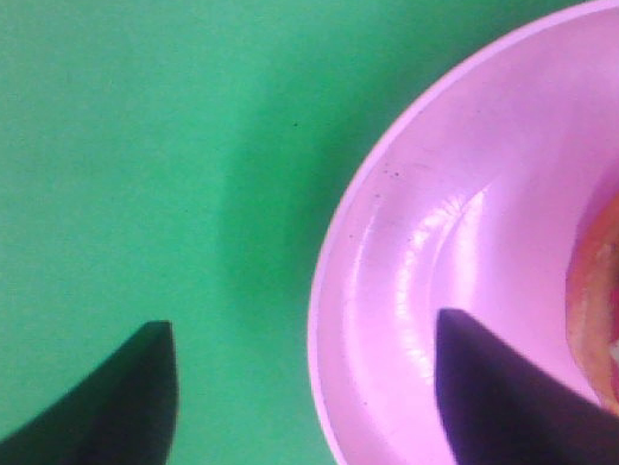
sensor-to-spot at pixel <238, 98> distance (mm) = 205
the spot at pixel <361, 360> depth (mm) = 211
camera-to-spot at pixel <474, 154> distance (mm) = 197
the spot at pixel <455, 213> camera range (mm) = 203
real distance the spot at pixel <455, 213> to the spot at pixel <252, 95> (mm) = 81
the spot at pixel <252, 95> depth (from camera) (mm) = 204
